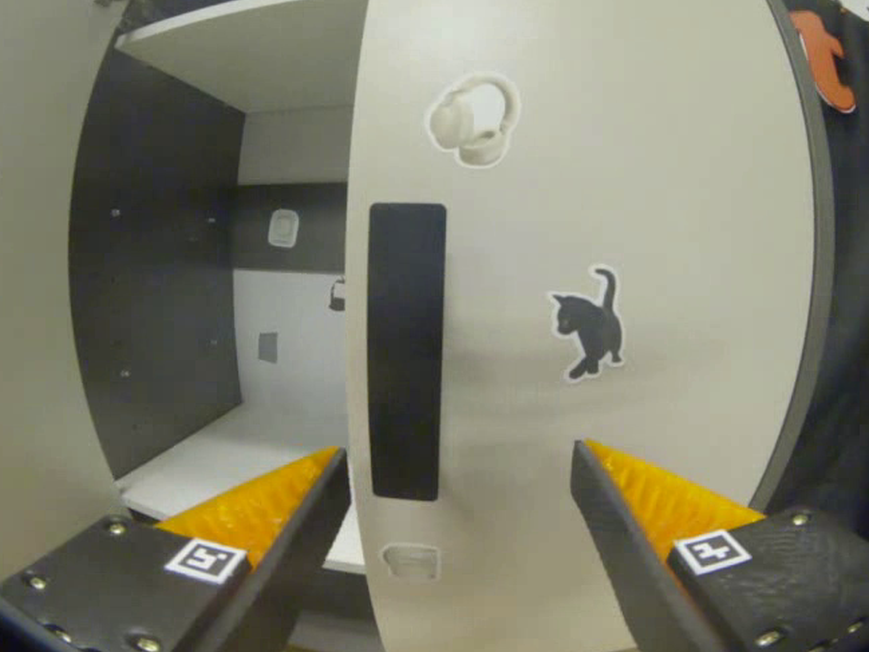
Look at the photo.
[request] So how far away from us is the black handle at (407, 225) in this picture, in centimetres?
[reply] I'd say 15.3 cm.
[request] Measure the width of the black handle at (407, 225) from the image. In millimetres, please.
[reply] It's about 29 mm across.
